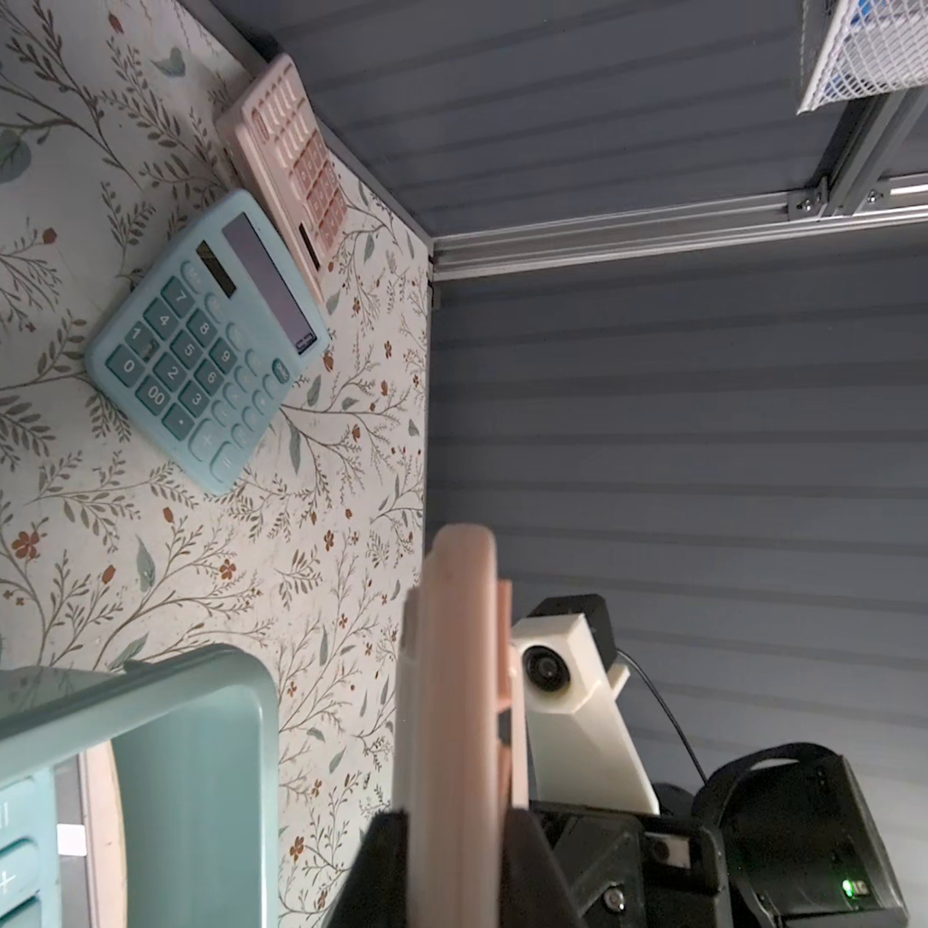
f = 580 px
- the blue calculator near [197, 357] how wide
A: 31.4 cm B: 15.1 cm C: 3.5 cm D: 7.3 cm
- B
